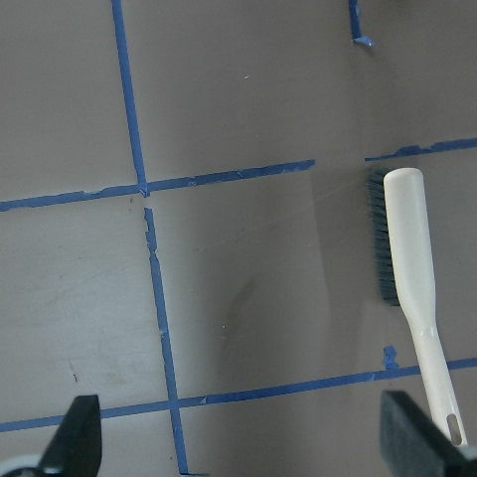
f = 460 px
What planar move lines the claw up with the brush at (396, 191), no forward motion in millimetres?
The offset is 172 mm to the right and 72 mm up.
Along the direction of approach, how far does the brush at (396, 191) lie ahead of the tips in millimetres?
Around 293 mm to go.
